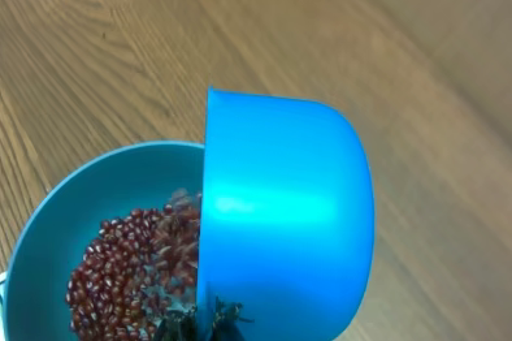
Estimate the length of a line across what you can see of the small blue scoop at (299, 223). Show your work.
True size ≈ 4.2 cm
Edges: (202, 218), (373, 227)
Size in pixels = √((373 - 202)² + (227 - 218)²) = 171 px
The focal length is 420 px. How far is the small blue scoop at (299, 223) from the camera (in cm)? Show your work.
Distance from the camera = focal length · true size / size in pixels = 420 · 4.2 / 171 = 10.3 cm
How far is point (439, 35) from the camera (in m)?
0.40
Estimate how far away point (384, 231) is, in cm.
34.4
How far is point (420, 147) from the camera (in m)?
0.38
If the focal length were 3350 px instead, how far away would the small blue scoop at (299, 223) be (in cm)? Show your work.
Distance from the camera = focal length · true size / size in pixels = 3350 · 4.2 / 171 = 82.3 cm
